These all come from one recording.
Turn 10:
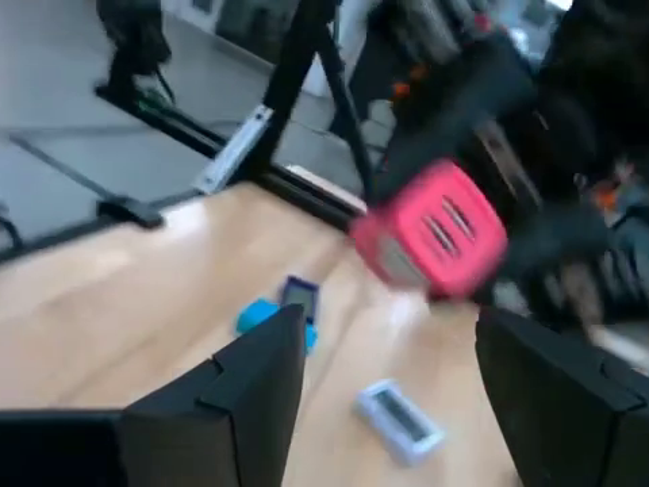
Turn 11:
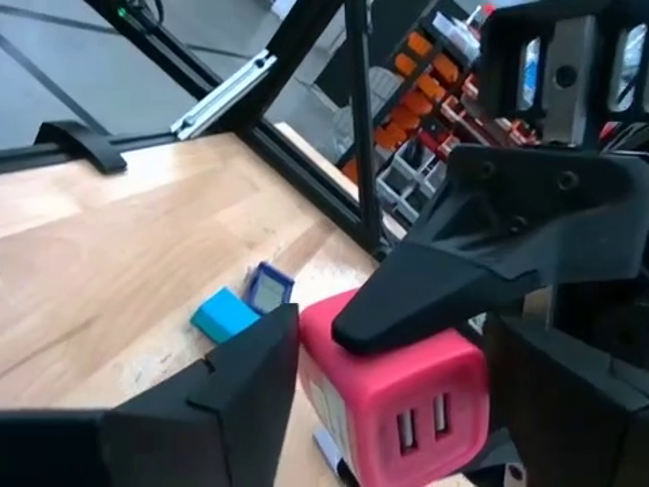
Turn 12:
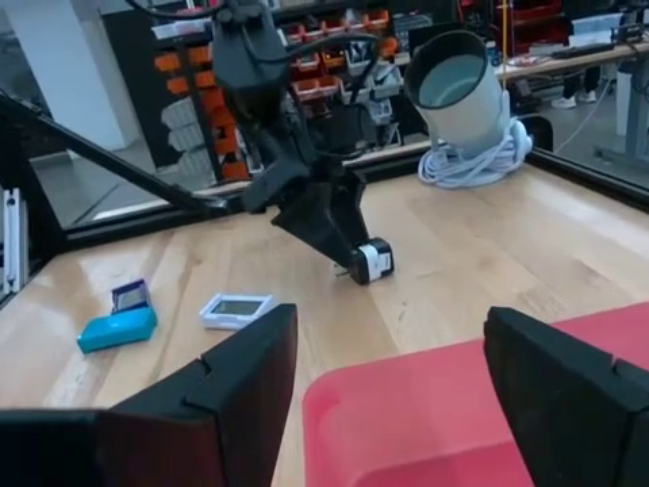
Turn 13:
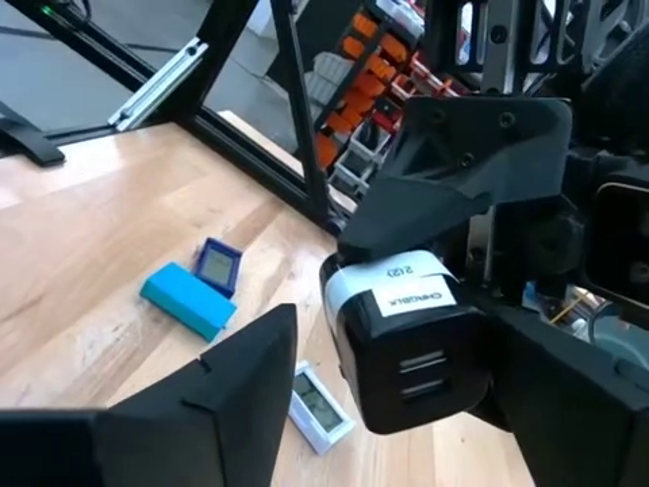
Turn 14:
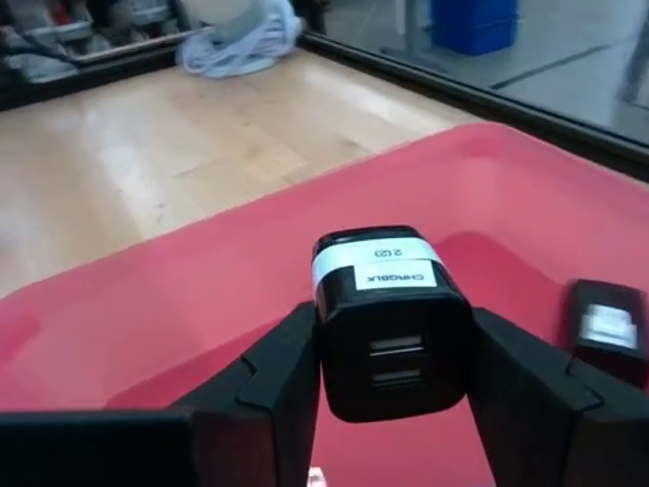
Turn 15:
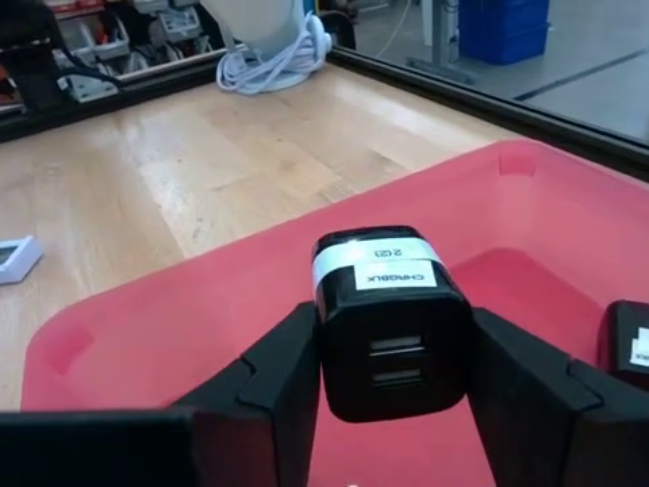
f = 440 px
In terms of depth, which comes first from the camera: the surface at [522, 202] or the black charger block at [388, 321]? black charger block at [388, 321]
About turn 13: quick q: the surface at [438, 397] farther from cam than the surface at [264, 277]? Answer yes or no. No.
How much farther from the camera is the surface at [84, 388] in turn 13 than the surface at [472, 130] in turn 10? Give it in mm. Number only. 77
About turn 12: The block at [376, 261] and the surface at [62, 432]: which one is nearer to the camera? surface at [62, 432]
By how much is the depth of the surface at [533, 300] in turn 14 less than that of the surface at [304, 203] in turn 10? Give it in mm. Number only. 411
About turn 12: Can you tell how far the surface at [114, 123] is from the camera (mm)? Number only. 4812
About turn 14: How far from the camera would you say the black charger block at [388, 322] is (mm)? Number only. 88
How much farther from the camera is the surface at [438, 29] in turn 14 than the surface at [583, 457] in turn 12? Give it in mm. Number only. 3004
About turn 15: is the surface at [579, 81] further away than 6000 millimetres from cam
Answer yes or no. No.
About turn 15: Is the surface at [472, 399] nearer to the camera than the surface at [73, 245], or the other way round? surface at [472, 399]
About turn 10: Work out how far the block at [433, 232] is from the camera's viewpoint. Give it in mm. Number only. 136
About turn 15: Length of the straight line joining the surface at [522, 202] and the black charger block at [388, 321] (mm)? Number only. 192
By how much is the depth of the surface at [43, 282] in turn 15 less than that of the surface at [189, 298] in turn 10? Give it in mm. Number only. 55
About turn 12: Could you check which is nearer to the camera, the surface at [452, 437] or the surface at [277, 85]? surface at [452, 437]
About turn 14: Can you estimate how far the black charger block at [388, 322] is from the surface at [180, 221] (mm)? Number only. 256
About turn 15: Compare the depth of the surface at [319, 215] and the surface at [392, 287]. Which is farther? surface at [319, 215]
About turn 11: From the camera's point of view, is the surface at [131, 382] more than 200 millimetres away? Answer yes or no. Yes.
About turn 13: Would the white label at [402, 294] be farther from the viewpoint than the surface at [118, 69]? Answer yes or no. No.
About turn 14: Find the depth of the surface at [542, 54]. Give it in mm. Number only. 2841
